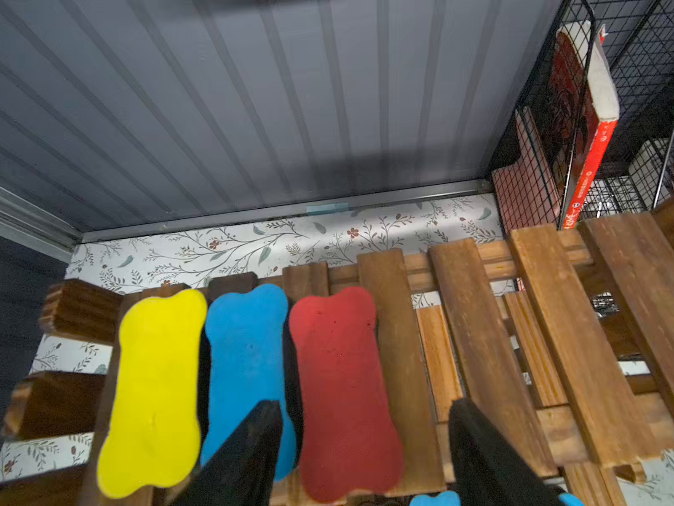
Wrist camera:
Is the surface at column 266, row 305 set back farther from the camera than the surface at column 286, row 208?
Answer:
no
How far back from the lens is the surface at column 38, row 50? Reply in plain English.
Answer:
It's roughly 307 mm from the lens.
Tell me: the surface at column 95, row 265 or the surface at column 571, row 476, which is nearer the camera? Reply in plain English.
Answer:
The nearer one is the surface at column 571, row 476.
